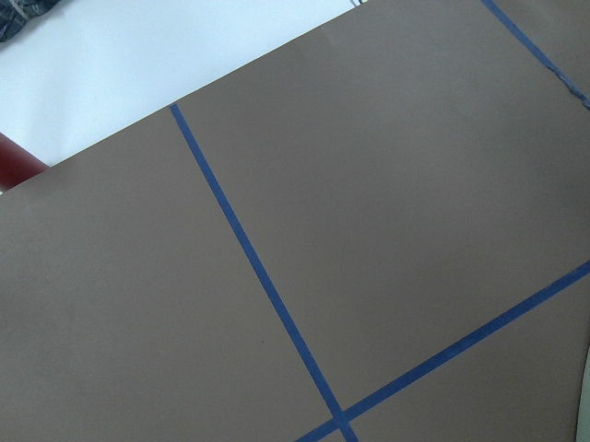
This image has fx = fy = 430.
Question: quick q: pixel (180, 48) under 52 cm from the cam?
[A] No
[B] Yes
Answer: A

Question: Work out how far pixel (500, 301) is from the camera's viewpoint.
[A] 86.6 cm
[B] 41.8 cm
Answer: B

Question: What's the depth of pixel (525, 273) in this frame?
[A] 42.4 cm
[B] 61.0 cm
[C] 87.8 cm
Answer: A

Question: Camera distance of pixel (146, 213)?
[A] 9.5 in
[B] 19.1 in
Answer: B

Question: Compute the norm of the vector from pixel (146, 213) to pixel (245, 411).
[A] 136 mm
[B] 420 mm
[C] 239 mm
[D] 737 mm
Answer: C

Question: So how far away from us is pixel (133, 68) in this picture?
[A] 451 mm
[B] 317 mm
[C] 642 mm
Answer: C

